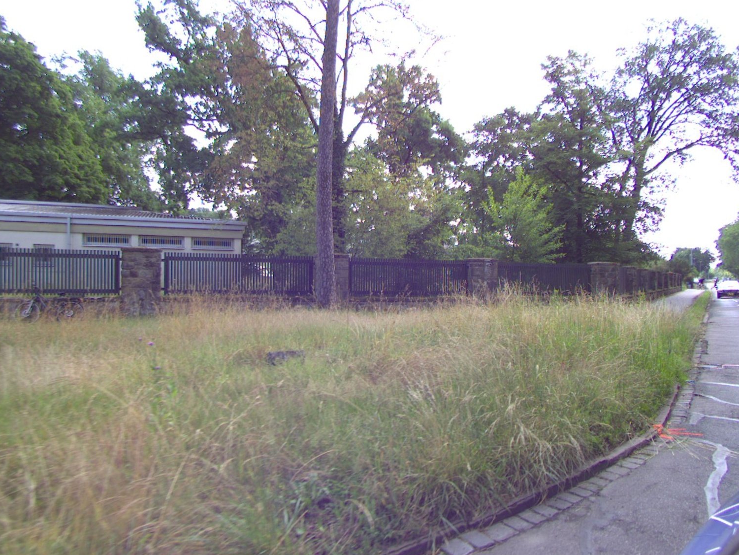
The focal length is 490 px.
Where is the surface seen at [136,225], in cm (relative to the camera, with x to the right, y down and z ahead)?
(-1090, -233, 2208)

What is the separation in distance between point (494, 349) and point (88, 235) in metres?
21.2

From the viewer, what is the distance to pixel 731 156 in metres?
45.1

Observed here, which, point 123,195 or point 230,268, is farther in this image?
point 123,195

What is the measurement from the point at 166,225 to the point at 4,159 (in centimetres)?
1398

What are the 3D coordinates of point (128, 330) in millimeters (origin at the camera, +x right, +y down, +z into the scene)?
(-4364, 926, 8538)

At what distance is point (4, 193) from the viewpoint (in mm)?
28509

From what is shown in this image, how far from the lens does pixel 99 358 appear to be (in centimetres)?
650

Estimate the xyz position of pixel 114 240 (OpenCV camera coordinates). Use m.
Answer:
(-13.56, -1.90, 25.10)

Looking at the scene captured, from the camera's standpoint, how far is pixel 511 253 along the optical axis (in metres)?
26.0

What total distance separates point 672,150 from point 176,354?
49744 mm

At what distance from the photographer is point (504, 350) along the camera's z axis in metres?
6.20

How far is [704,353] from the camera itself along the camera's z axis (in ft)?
37.1

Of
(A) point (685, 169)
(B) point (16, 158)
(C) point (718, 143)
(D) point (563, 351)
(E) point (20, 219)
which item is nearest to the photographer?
(D) point (563, 351)

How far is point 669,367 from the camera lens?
274 inches

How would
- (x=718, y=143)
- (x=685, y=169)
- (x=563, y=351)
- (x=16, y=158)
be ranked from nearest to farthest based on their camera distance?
(x=563, y=351) < (x=16, y=158) < (x=718, y=143) < (x=685, y=169)

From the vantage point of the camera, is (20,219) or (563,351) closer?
(563,351)

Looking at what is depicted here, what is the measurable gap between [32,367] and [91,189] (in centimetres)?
3090

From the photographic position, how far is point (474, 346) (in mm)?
5731

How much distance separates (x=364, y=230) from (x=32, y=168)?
24.7m

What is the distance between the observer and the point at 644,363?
631cm

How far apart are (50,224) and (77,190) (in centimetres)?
1103

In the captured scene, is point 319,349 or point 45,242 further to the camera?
point 45,242
